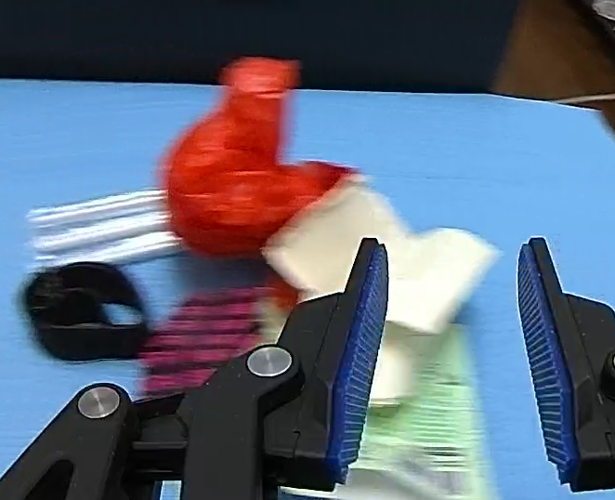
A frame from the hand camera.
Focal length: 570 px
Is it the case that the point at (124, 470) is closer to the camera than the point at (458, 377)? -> yes
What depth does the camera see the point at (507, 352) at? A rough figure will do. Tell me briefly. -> About 270 mm.
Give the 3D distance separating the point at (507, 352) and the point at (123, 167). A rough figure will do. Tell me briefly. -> 238 mm
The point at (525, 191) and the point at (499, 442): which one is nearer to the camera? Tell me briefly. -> Closer: the point at (499, 442)
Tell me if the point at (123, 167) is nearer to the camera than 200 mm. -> no
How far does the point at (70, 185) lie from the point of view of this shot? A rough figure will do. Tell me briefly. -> I'd say 320 mm.
